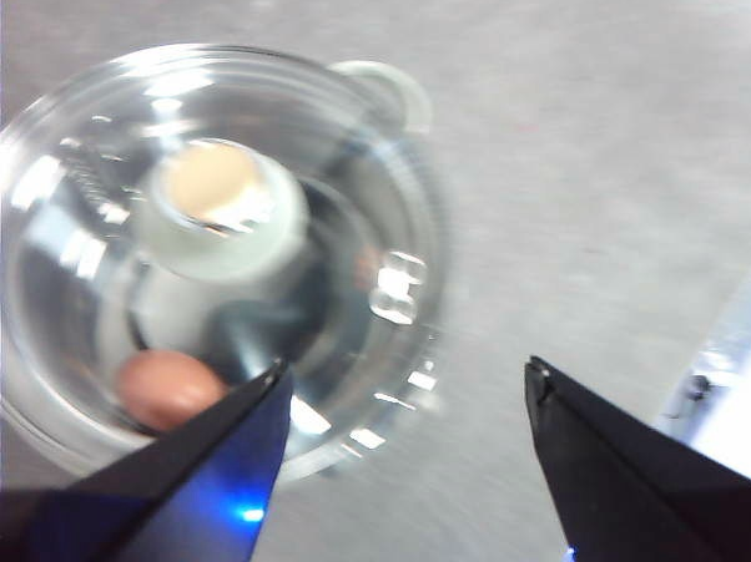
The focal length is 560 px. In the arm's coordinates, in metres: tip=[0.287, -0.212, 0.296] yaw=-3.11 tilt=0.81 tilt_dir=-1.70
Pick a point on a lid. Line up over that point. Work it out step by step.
Lid: pixel (225, 238)
Spot straight below the gripper: (339, 480)
Error right in the image ≈ -0.063 m
Error up in the image ≈ 0.084 m
Image right, in the arm's axes = (cos(yaw), sin(yaw)) = (cos(-3.11), sin(-3.11)) = (-1.000, -0.032)
Image up, in the arm's axes = (-sin(yaw), cos(yaw)) = (0.032, -1.000)
Move = error right · image right + error up · image up = -0.063 · (-1.000, -0.032) + 0.084 · (0.032, -1.000) = (0.066, -0.082) m
Target = tip + move = (0.287, -0.212) + (0.066, -0.082) = (0.353, -0.294) m
Distance to move = √(0.066² + (-0.082)²) = 0.105 m
Lined up before moving (within 0.02 m)? 0.105 ≥ 0.02, so no
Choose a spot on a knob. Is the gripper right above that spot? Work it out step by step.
Knob: pixel (220, 207)
Spot straight below the gripper: (339, 480)
Error right in the image ≈ -0.065 m
Error up in the image ≈ 0.091 m
Image right, in the arm's axes = (cos(yaw), sin(yaw)) = (cos(-3.11), sin(-3.11)) = (-1.000, -0.032)
Image up, in the arm's axes = (-sin(yaw), cos(yaw)) = (0.032, -1.000)
Move = error right · image right + error up · image up = -0.065 · (-1.000, -0.032) + 0.091 · (0.032, -1.000) = (0.068, -0.089) m
Target = tip + move = (0.287, -0.212) + (0.068, -0.089) = (0.355, -0.301) m
Distance to move = √(0.068² + (-0.089)²) = 0.112 m
Lined up (within 0.02 m)? 0.112 ≥ 0.02, so no
